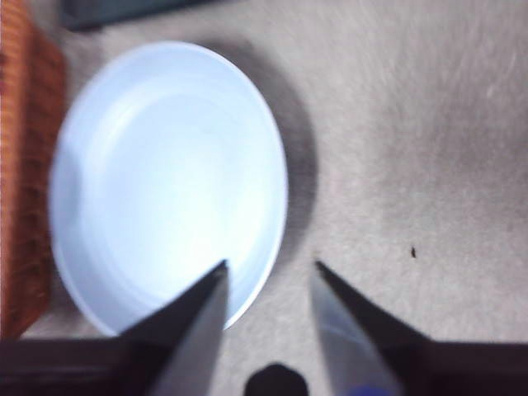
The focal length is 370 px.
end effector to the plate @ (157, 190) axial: 0.147 m.
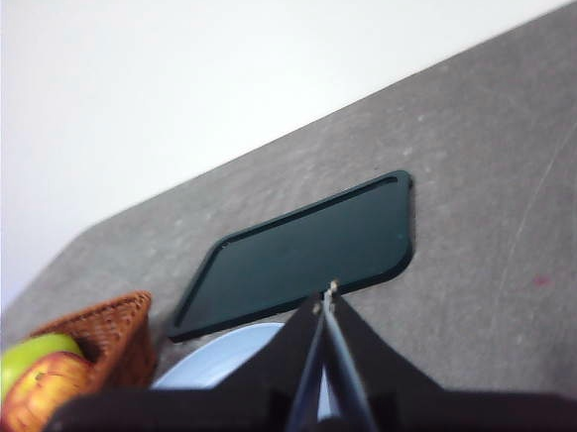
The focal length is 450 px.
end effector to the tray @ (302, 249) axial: 0.302 m.
